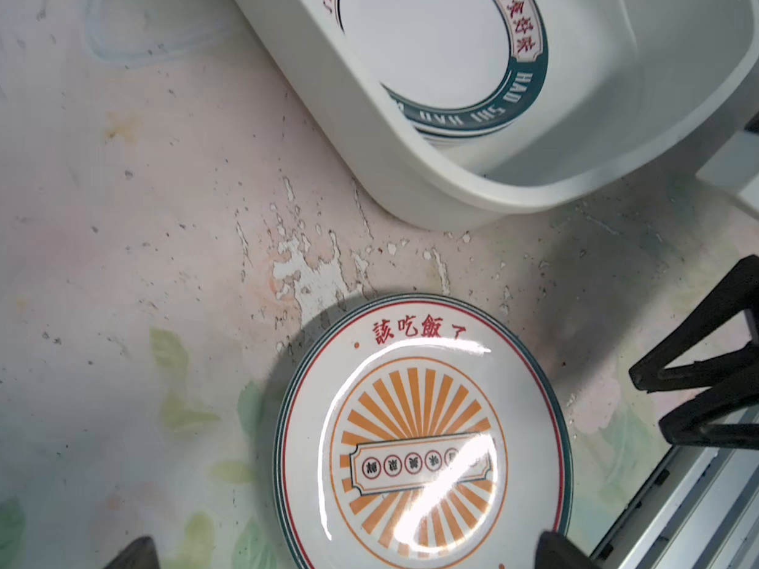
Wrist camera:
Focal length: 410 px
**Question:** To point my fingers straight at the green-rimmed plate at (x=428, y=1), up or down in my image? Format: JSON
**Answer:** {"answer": "up"}

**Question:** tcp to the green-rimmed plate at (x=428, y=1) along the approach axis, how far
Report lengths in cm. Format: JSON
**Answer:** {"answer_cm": 32.2}

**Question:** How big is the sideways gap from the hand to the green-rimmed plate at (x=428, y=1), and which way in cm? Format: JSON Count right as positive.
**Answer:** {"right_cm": 6.9}

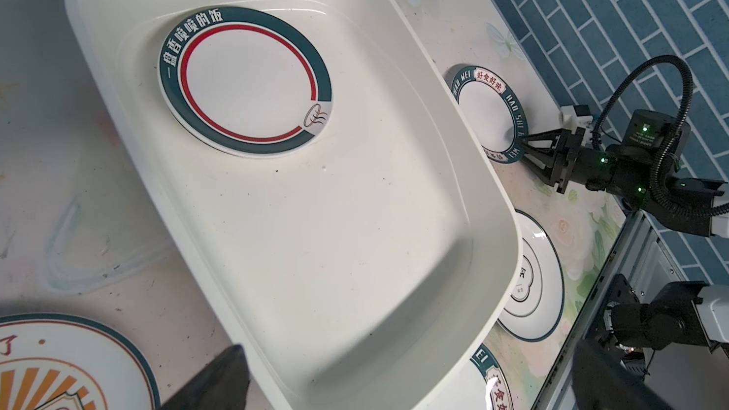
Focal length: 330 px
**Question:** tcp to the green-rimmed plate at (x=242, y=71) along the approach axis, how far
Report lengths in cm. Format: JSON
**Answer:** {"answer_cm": 31.9}

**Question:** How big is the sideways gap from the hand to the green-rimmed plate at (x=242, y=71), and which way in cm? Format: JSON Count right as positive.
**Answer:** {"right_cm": -18.3}

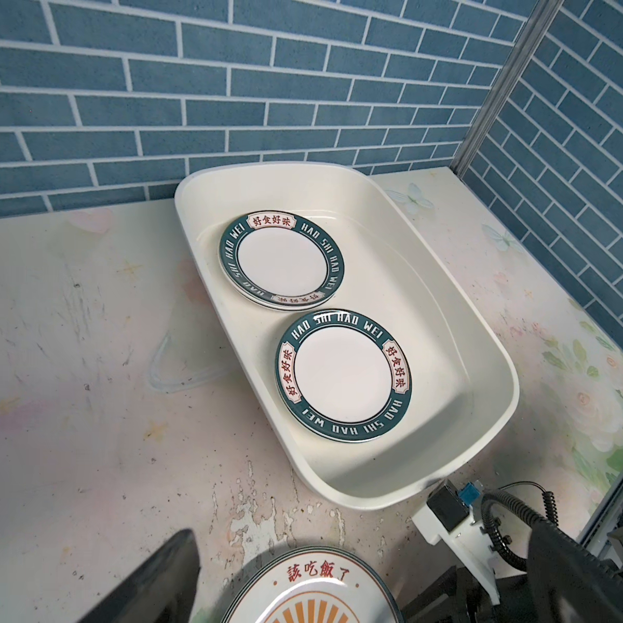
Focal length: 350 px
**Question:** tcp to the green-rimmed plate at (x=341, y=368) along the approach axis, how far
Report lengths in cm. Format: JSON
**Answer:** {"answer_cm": 34.2}

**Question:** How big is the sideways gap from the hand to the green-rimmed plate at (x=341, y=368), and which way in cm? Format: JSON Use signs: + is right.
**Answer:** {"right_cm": -2.1}

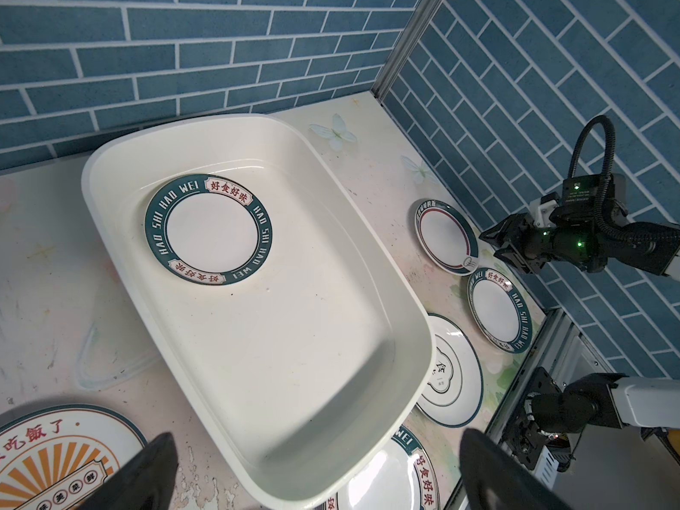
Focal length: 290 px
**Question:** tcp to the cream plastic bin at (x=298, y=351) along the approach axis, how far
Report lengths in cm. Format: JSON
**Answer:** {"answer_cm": 27.1}

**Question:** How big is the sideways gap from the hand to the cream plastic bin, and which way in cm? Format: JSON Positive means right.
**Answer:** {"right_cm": -2.4}

